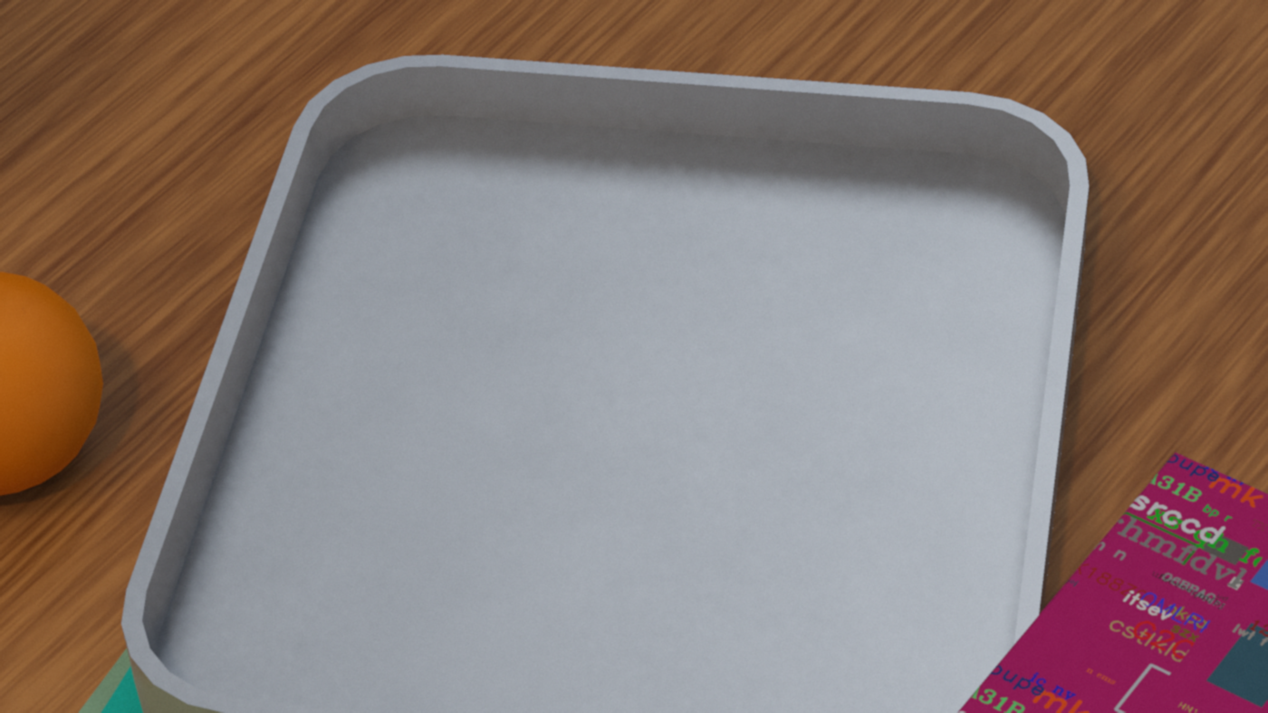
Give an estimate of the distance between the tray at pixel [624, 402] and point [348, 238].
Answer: 10.5 cm
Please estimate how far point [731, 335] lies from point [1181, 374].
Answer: 12.2 cm
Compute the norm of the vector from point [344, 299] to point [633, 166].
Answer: 9.6 cm
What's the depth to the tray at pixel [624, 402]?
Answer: 95.4 cm
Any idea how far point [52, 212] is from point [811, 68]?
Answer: 22.8 cm
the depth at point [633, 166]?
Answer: 102.3 cm
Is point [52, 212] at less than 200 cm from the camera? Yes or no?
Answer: yes
